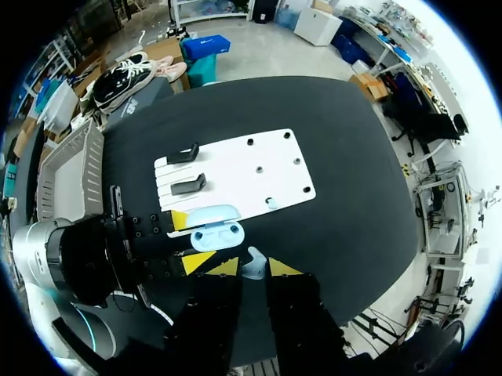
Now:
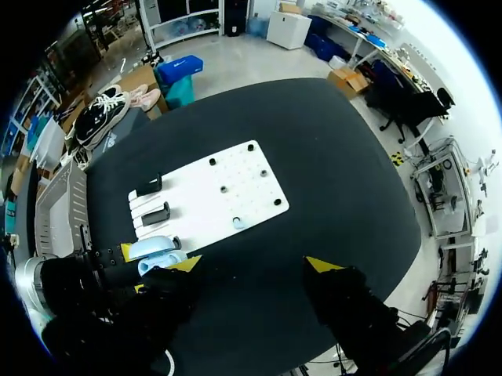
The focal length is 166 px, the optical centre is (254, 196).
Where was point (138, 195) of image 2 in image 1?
[168, 163]
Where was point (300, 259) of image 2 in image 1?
[317, 245]
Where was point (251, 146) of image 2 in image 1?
[288, 134]
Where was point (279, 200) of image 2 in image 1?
[309, 188]
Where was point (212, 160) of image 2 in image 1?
[250, 140]
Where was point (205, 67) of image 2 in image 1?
[231, 49]
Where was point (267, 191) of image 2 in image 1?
[298, 178]
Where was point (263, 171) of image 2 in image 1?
[297, 159]
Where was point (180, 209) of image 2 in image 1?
[212, 182]
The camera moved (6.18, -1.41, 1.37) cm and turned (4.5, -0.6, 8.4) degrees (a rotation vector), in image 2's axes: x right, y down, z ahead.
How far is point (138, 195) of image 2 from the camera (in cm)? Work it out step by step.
Match in image 1: (168, 163)
Lens distortion: too large to triangulate
Depth by eye ~ 25.9 cm
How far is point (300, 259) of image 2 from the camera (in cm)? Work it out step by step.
Match in image 1: (317, 245)
Lens distortion: too large to triangulate
Depth by eye ~ 28.6 cm
